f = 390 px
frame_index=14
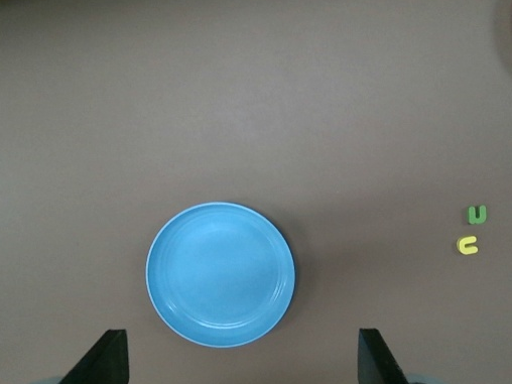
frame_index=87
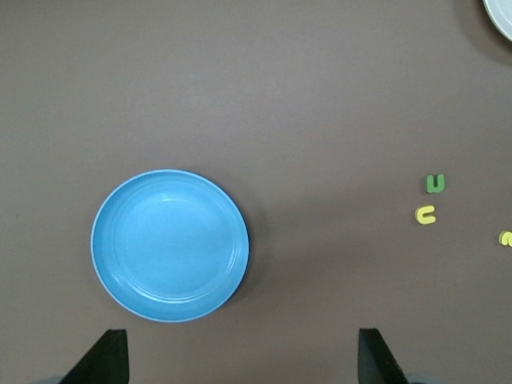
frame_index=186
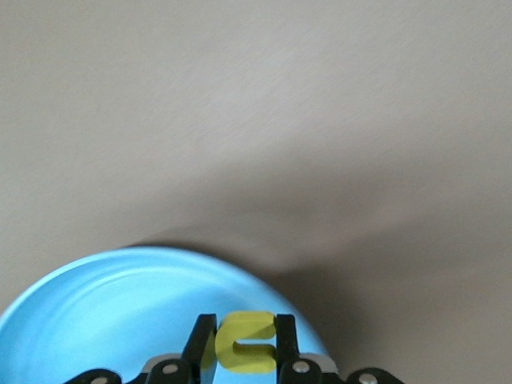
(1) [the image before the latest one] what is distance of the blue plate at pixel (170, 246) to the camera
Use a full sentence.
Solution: The distance from the camera to the blue plate at pixel (170, 246) is 51.4 centimeters.
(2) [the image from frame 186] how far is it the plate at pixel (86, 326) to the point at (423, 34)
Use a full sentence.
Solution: The direct distance between the plate at pixel (86, 326) and the point at (423, 34) works out to 24.2 centimeters.
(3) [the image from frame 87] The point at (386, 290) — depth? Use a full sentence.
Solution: The camera sees the point at (386, 290) at a depth of 52.9 centimeters.
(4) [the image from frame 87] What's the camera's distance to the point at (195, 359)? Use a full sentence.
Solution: The camera is separated from the point at (195, 359) by 54.2 centimeters.
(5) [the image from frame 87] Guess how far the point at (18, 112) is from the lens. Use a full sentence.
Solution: From where the picture was taken, the point at (18, 112) is about 49.9 centimeters away.
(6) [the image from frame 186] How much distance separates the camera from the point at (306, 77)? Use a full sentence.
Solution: Along the camera's viewing axis, the point at (306, 77) is 20.4 centimeters out.
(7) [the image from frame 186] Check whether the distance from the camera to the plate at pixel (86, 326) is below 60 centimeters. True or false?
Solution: True
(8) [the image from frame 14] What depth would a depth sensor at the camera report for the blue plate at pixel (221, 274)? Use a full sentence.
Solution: The camera is separated from the blue plate at pixel (221, 274) by 53.8 centimeters.
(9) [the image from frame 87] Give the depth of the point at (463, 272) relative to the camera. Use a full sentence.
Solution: The z-distance from the camera to the point at (463, 272) is 52.6 centimeters.
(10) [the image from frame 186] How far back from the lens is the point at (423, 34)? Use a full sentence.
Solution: The camera is separated from the point at (423, 34) by 19.7 centimeters.
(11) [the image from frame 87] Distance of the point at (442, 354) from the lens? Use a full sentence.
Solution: The distance from the camera to the point at (442, 354) is 54.1 centimeters.
